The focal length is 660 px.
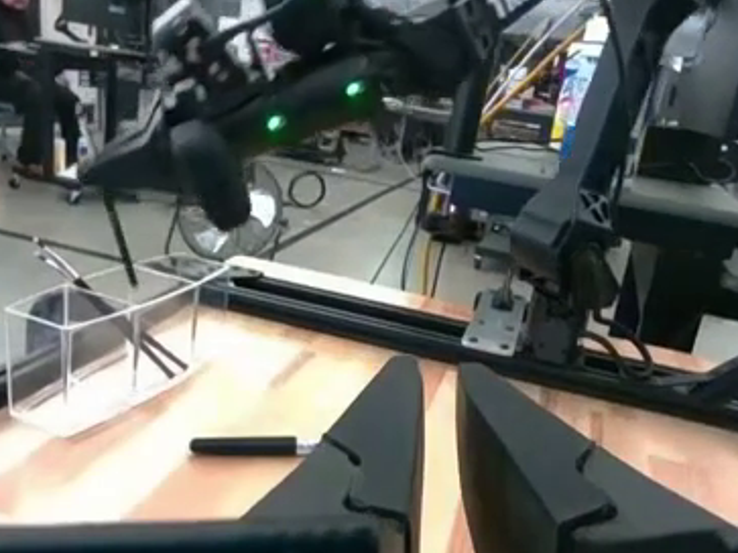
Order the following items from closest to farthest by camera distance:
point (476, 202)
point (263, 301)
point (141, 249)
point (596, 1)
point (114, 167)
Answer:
point (114, 167) < point (596, 1) < point (263, 301) < point (476, 202) < point (141, 249)

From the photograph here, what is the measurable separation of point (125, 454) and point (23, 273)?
2.769m

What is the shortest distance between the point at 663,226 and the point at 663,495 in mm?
862

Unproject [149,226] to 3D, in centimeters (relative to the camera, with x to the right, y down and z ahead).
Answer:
(-119.2, -27.1, 361.0)

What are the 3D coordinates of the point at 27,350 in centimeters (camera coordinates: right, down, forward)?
(-22.6, 4.9, 44.1)

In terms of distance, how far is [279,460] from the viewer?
17.35 inches

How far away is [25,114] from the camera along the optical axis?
4.004 m

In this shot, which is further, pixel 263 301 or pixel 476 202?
pixel 476 202

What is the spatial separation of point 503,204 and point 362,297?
294 mm

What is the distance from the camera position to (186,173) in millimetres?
411

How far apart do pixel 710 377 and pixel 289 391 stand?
36.7 centimetres

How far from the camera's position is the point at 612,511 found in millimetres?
61

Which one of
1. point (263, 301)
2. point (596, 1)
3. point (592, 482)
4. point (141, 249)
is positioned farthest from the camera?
point (141, 249)

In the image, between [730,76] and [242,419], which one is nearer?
[242,419]

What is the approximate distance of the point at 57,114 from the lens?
4.009 meters

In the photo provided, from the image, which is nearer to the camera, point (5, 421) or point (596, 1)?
point (5, 421)

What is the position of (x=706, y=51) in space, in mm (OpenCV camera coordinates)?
(459, -305, 875)

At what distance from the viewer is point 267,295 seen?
69.4 cm

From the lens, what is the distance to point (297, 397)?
527mm

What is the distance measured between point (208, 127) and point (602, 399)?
0.411 m

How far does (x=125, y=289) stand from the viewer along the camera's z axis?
519 millimetres

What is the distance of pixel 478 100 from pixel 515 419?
92.4 centimetres

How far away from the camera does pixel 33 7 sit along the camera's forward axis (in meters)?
3.936
